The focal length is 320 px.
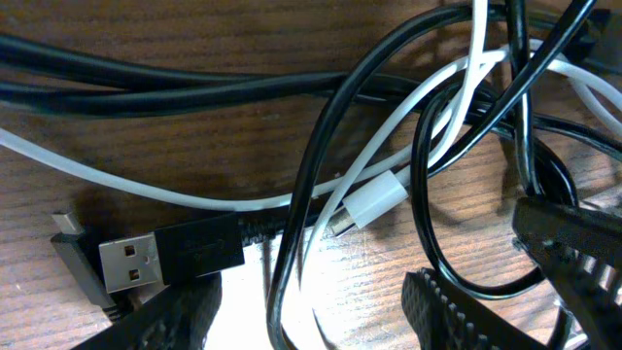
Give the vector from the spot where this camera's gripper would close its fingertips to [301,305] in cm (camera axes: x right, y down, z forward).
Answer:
(-0.3, 1.1, 1.2)

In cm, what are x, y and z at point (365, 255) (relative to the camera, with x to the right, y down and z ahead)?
(1.8, 2.7, 10.8)

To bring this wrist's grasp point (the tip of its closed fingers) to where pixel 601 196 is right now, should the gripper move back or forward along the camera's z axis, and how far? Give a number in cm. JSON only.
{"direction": "forward", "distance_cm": 3.6}

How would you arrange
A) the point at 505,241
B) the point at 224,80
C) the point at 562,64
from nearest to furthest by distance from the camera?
1. the point at 224,80
2. the point at 562,64
3. the point at 505,241

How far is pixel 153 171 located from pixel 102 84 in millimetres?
23

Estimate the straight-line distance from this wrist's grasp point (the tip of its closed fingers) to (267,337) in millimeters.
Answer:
30

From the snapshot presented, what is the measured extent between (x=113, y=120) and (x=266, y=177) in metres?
0.040

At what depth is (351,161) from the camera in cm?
9.4

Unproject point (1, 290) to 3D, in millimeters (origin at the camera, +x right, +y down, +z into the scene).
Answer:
(-80, 29, 80)

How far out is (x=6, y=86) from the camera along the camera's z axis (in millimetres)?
63

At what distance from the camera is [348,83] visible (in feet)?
0.254

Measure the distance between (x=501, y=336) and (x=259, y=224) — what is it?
0.203ft

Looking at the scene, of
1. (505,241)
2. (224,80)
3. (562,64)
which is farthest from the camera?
(505,241)

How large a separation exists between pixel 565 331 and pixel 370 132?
14.4 cm

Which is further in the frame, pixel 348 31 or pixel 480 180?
pixel 480 180

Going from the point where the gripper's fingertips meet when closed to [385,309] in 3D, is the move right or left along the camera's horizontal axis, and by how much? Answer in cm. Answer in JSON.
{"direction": "right", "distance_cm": 2.8}

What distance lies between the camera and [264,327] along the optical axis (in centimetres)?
10.7

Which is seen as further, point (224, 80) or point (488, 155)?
point (488, 155)

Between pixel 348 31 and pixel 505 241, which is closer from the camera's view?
pixel 348 31

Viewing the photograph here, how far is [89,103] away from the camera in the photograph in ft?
0.221

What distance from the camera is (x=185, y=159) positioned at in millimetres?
81

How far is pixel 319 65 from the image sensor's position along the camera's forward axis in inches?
3.24

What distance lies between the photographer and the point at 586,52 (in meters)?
0.099

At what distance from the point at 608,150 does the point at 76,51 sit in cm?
16.6

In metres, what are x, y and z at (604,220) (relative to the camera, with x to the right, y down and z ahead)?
(0.076, 0.012, 0.081)

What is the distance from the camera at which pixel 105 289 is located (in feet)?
0.267
